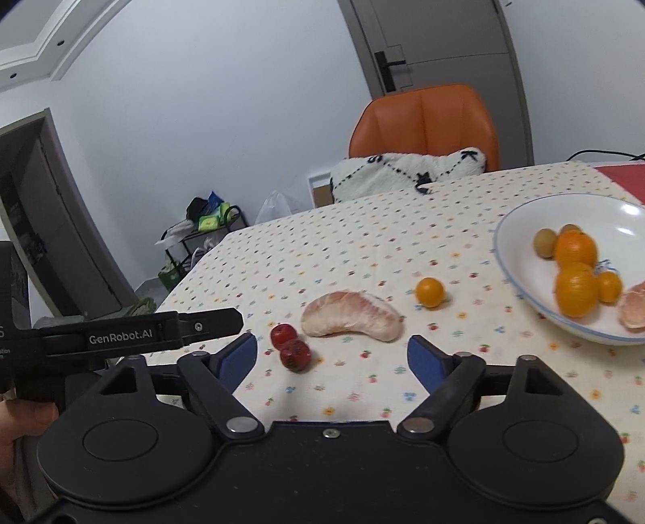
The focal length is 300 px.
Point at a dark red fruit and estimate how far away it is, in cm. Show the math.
Location: (283, 333)
Edges: (271, 342), (293, 327)
Apparent span = √((293 − 271)² + (342 − 327)²) = 27 px
True span ≈ 2.3 cm
Distance = focal length × true span / apparent span = 300 × 2.3 / 27 = 25.6 cm
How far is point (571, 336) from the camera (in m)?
0.162
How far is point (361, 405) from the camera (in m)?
0.186
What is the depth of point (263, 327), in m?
0.294
